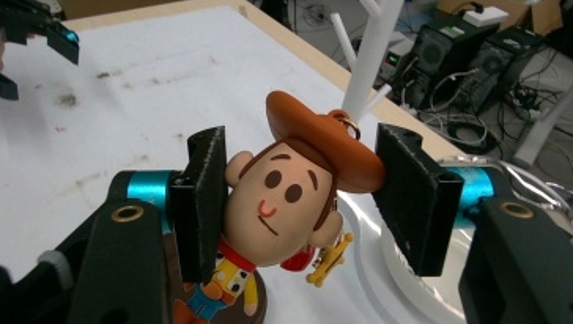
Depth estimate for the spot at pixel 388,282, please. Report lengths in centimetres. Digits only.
29.3
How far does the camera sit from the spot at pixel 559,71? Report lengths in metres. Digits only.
2.082
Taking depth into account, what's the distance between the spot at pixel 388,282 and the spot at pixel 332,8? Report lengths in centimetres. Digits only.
239.4
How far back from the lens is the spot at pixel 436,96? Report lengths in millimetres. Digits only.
1604
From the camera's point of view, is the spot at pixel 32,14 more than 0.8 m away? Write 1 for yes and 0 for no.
0
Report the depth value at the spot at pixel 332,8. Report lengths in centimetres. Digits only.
237.9
